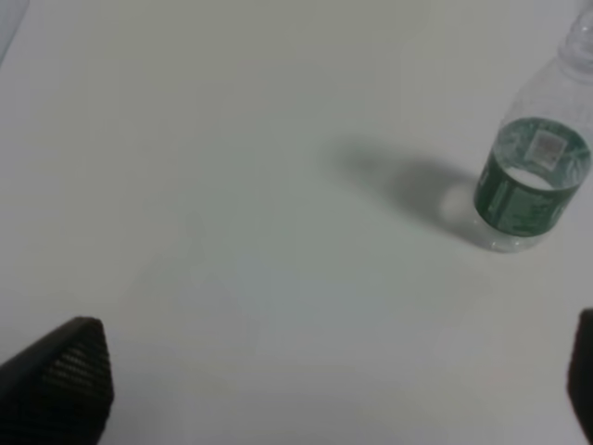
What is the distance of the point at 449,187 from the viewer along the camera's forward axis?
42.8 centimetres

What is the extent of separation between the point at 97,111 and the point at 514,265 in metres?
0.352

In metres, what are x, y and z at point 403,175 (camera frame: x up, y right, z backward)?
(0.039, 0.079, -0.435)

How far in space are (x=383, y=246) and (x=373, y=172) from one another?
6.9cm

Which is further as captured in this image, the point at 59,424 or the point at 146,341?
the point at 146,341

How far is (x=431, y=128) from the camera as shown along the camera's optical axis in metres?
0.466

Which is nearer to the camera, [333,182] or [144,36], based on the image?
[333,182]

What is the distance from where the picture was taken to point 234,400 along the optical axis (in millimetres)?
327

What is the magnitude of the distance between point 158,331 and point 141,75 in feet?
0.846

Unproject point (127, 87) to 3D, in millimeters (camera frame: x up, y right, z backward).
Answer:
(121, -153, -495)

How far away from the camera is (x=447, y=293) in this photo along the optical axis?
0.373m

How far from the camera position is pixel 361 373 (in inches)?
13.33

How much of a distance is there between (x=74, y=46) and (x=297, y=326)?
35.7cm

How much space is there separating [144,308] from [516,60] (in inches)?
15.43

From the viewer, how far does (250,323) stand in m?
0.357

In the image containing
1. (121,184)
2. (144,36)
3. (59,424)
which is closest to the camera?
(59,424)

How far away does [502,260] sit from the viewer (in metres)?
0.390

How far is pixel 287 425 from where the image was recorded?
319mm

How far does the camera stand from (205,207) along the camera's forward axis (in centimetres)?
41.5

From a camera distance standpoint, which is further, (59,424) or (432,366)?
(432,366)

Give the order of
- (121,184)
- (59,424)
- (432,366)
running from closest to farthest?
(59,424) < (432,366) < (121,184)

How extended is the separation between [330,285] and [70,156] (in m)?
0.232

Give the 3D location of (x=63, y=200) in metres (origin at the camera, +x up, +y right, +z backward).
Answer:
(0.019, -0.175, -0.417)
